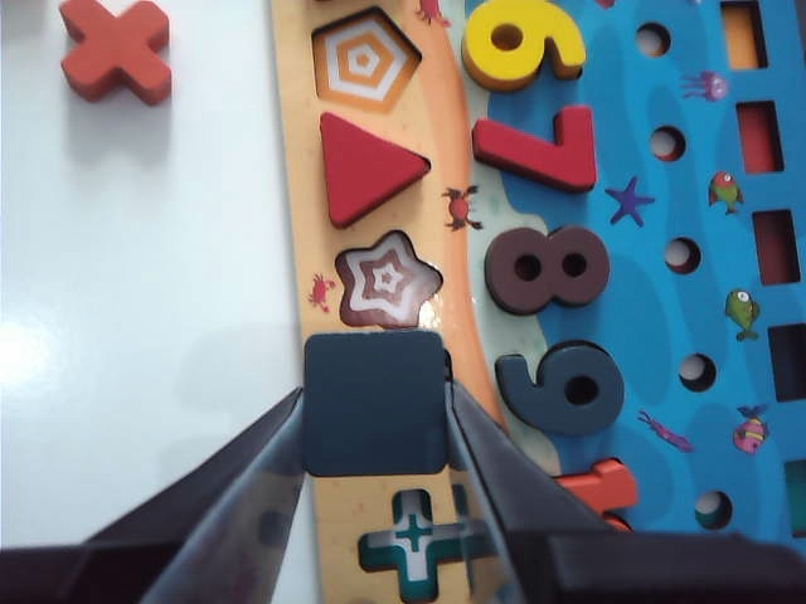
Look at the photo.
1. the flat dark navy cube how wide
28 millimetres
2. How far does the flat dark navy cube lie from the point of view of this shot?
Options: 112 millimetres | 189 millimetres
112 millimetres
